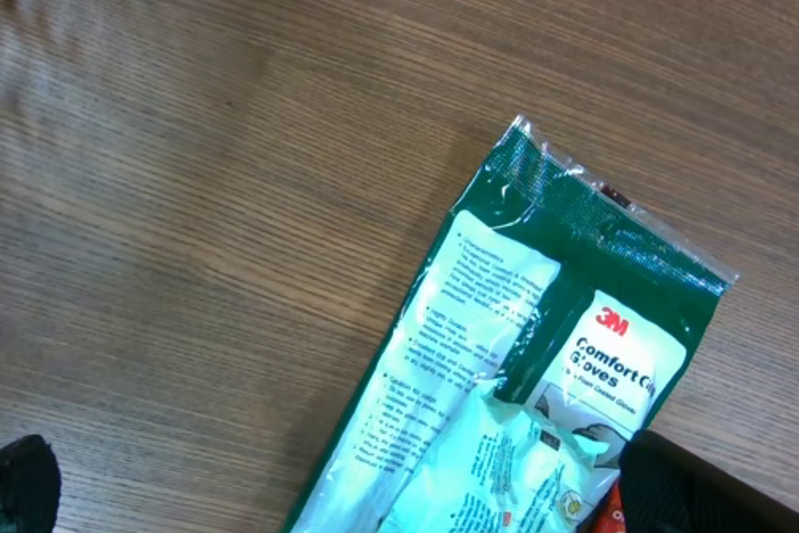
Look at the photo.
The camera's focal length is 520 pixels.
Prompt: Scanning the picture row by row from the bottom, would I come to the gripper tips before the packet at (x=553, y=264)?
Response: yes

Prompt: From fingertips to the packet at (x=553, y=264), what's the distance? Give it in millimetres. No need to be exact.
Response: ~166mm

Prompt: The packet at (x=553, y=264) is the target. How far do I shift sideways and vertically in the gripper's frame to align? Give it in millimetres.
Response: right: 90mm, then down: 22mm

